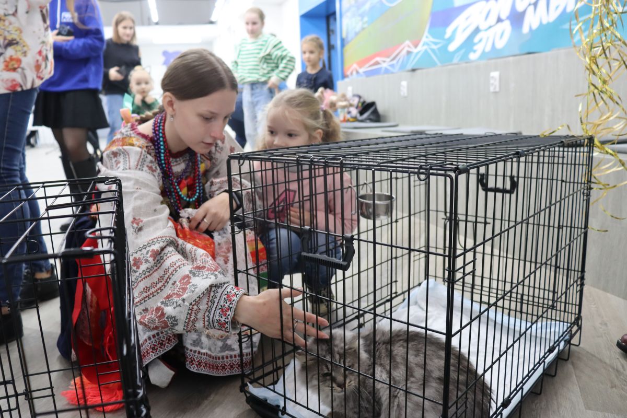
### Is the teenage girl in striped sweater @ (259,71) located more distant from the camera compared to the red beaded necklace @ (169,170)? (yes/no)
yes

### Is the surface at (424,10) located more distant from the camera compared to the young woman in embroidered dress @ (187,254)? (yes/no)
yes

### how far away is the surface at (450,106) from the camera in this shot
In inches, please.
155 in

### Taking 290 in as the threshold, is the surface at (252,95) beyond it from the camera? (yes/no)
no

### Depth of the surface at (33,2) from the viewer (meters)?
2.15 m

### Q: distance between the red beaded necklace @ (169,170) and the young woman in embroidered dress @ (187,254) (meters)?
0.36 m

